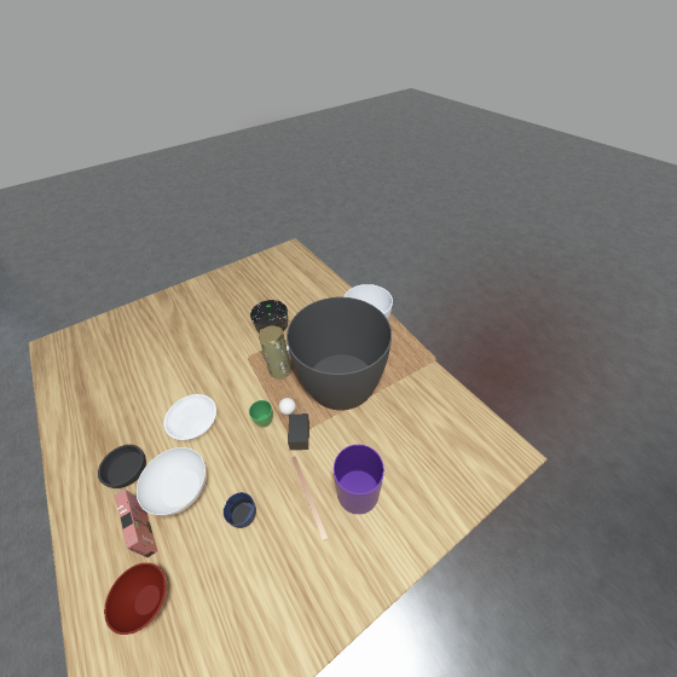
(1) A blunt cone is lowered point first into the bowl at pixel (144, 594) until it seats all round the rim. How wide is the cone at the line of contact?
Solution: 8 cm
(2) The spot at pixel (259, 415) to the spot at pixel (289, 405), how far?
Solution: 7 cm
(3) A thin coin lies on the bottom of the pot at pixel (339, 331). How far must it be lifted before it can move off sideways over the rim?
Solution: 17 cm
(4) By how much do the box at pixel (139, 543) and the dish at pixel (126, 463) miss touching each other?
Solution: 4 cm
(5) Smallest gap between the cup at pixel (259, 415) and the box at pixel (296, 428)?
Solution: 4 cm
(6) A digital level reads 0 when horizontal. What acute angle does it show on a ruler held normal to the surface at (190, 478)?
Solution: 88 deg
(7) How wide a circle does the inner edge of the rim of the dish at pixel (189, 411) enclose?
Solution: 10 cm
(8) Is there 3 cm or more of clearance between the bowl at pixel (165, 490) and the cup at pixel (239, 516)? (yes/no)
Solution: Yes
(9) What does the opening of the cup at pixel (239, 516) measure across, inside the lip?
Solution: 5 cm
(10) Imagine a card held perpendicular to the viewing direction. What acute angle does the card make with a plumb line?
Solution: 48 deg
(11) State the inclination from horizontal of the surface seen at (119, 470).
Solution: 0 deg
